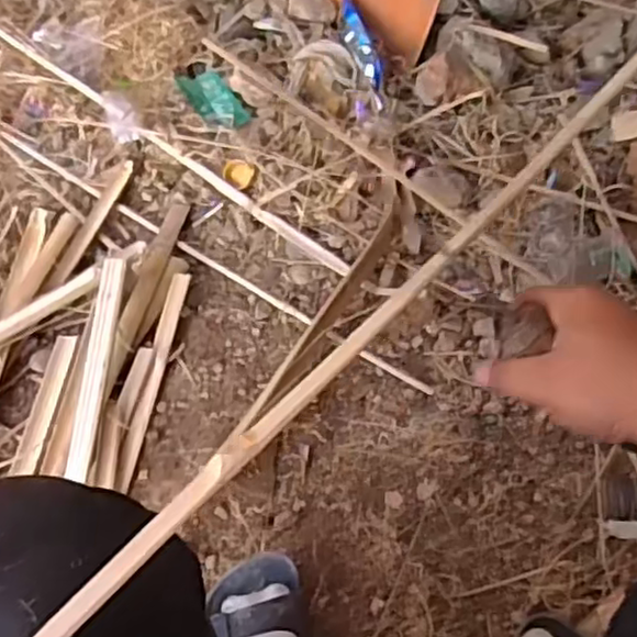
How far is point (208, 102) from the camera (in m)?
1.01
